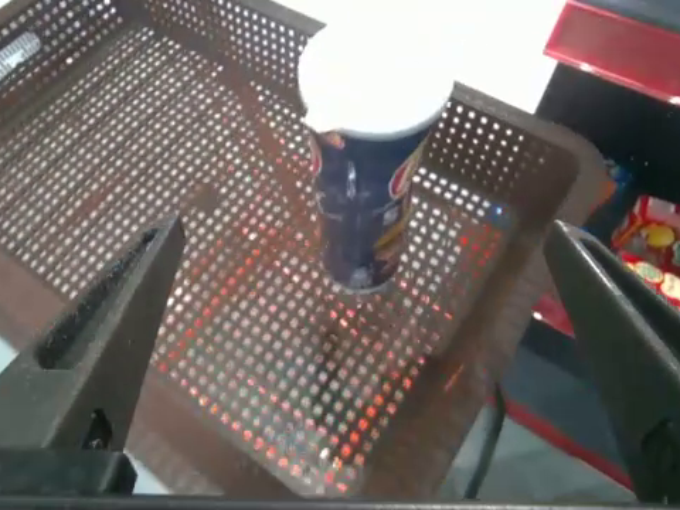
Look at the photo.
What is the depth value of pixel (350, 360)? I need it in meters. About 0.358 metres.
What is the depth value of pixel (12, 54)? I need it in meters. About 0.436 metres.
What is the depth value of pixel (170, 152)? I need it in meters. About 0.439 metres.
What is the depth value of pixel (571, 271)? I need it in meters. About 0.116 metres.
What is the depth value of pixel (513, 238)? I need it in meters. About 0.391 metres.
